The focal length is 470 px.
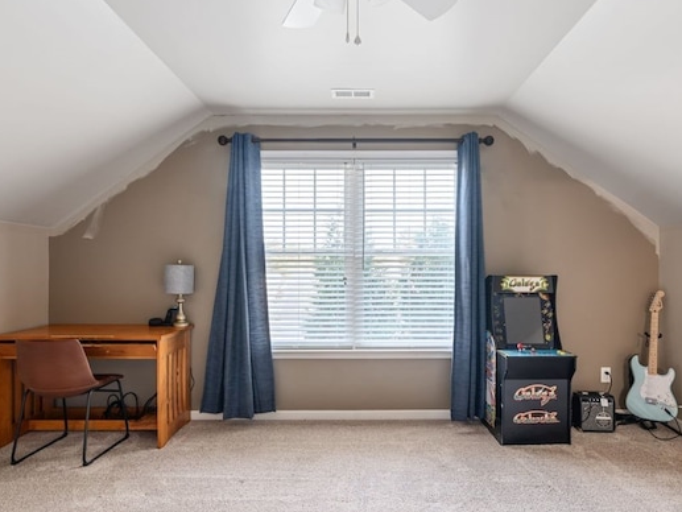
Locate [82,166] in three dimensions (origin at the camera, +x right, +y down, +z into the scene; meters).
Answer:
(-1.85, -0.63, 3.53)

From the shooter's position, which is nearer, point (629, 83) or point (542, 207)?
point (629, 83)

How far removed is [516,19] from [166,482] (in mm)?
3212

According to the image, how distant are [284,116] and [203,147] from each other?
28.0 inches

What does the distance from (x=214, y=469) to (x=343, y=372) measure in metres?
1.30

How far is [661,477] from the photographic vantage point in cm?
271

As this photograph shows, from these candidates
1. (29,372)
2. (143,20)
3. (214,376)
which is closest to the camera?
(143,20)

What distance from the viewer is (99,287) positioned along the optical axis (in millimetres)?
3988

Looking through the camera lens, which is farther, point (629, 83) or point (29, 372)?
point (29, 372)

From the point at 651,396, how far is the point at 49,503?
4017mm

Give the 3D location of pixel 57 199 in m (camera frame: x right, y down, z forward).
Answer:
(-2.14, -0.42, 3.70)

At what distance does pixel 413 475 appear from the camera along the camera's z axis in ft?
9.23

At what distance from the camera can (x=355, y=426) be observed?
3.69 m

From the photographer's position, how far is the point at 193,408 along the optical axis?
388 cm

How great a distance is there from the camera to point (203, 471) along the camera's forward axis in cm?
292

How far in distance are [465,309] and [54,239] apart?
340cm

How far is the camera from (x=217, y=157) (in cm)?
401

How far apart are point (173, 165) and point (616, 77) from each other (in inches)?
127

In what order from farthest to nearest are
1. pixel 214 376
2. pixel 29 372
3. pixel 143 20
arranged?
1. pixel 214 376
2. pixel 29 372
3. pixel 143 20

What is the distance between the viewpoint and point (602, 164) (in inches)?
141

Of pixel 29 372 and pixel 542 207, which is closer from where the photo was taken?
pixel 29 372

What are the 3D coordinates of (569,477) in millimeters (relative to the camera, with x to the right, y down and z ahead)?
(1380, 1337, 2746)

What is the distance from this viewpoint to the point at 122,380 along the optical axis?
3.91m
